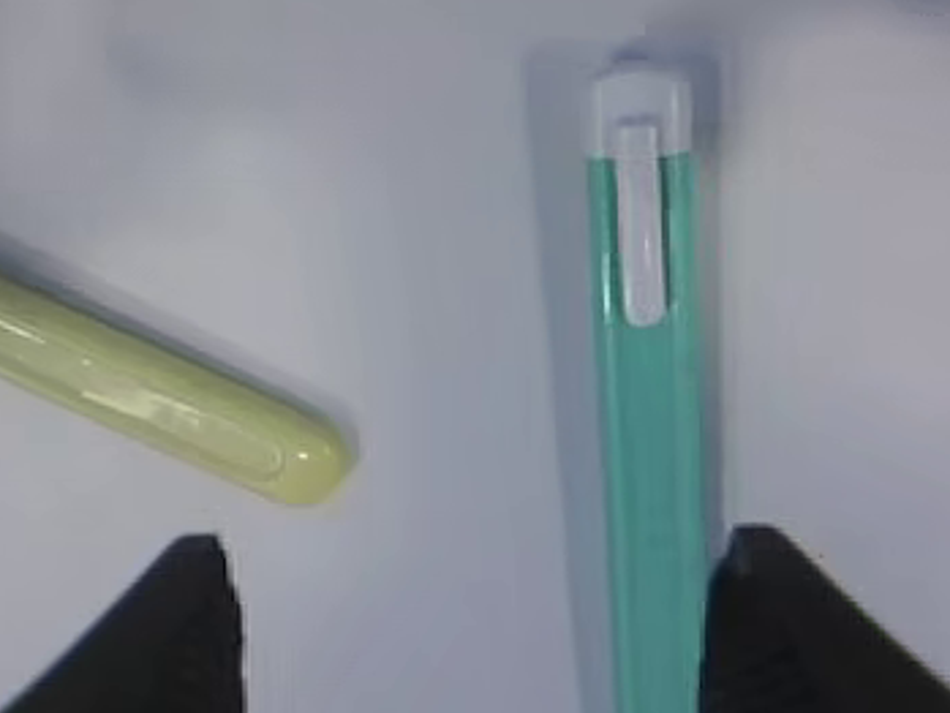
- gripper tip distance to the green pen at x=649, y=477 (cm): 8.9
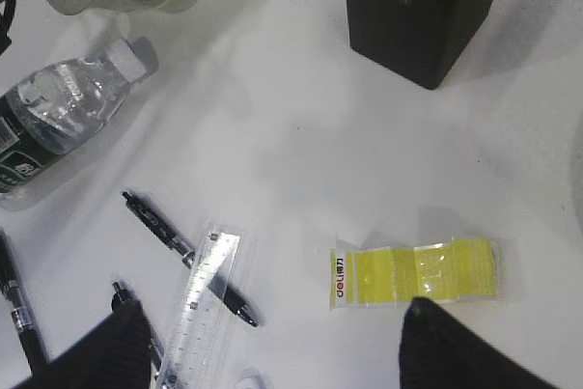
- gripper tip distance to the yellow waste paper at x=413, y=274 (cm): 21.3
